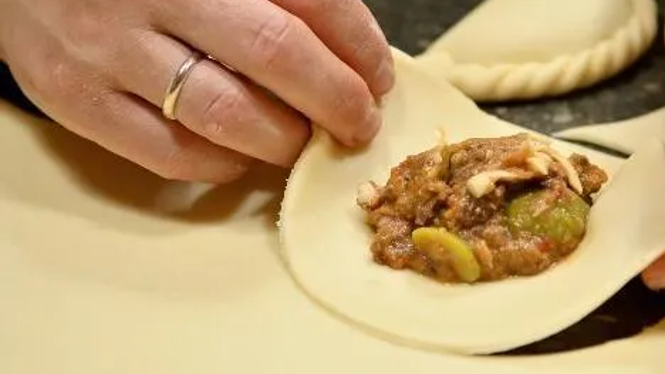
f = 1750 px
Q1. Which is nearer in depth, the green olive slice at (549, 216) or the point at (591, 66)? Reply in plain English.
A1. The green olive slice at (549, 216), by the look of it.

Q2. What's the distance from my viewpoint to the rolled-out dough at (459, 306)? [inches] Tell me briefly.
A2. Close to 19.5 in.

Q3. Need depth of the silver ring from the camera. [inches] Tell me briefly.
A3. Close to 20.0 in.

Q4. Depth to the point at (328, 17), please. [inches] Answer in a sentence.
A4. Its depth is about 20.3 in.

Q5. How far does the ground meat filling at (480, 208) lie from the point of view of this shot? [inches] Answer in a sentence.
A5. The ground meat filling at (480, 208) sits about 19.8 in away.

